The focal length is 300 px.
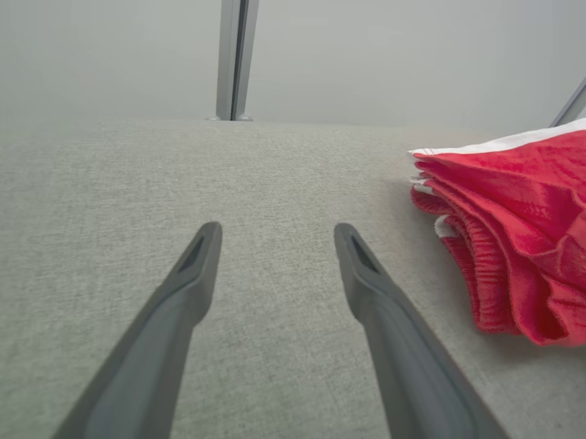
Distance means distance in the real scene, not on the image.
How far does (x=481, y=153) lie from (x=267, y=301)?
187 mm

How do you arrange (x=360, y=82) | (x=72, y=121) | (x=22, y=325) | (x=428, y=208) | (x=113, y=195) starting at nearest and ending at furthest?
(x=22, y=325), (x=113, y=195), (x=428, y=208), (x=72, y=121), (x=360, y=82)

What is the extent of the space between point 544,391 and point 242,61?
61.2 cm

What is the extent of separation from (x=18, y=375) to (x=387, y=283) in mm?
137

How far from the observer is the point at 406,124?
0.77 meters

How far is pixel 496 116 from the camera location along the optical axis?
83.6 cm

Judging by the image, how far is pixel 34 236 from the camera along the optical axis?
0.15m

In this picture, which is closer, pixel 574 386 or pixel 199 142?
pixel 574 386

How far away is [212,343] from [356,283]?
0.08 m

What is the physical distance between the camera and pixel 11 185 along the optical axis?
0.589 feet

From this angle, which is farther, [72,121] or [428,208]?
[72,121]

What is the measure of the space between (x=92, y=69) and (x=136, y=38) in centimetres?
9.1

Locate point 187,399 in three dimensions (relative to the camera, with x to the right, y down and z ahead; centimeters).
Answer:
(-4.0, 6.8, 11.4)

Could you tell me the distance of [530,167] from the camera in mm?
204

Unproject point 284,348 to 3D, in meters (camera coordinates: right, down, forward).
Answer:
(-0.003, 0.058, 0.135)

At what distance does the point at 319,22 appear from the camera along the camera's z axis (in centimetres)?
55.7

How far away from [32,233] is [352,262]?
0.17 meters

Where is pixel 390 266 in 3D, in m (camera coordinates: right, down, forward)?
(0.060, 0.028, 0.185)

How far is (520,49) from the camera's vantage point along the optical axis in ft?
2.33

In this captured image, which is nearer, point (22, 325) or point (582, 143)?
point (22, 325)

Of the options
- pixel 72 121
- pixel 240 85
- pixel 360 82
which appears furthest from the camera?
pixel 360 82

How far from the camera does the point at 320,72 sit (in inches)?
24.50

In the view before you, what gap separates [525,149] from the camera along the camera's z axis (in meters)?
0.21
